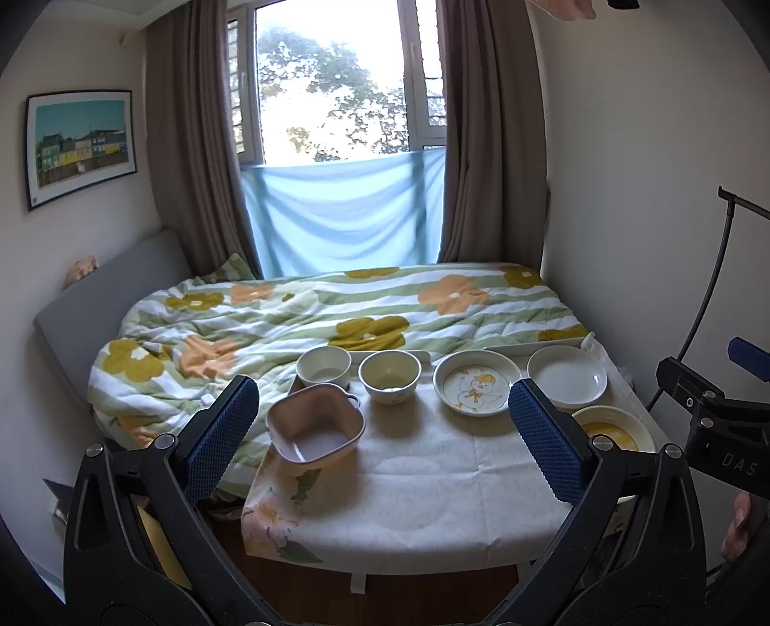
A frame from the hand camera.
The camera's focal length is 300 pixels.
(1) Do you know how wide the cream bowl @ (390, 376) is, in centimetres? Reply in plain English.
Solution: The physical width of the cream bowl @ (390, 376) comes out to 11.3 centimetres.
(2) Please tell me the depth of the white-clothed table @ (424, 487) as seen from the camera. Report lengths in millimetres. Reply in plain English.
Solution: The depth of the white-clothed table @ (424, 487) is 370 millimetres.
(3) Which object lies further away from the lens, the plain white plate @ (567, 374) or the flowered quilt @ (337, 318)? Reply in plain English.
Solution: In this photo, of the plain white plate @ (567, 374) and the flowered quilt @ (337, 318), the more distant one is the flowered quilt.
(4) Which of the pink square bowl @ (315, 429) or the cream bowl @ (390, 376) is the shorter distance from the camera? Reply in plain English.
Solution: Between the cream bowl @ (390, 376) and the pink square bowl @ (315, 429), the nearer to the camera turns out to be the pink square bowl.
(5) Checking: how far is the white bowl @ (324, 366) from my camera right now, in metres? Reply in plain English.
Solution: The distance between the lens and the white bowl @ (324, 366) is 0.601 metres.
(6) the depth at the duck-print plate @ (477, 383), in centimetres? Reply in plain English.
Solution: In this image, the depth of the duck-print plate @ (477, 383) is roughly 55.2 centimetres.
